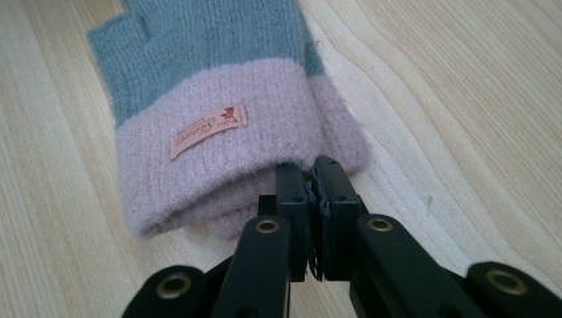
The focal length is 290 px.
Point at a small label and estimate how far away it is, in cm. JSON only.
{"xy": [227, 118], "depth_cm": 12.1}
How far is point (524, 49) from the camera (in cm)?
16.1
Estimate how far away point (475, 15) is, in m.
0.167
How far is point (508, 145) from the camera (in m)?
0.146
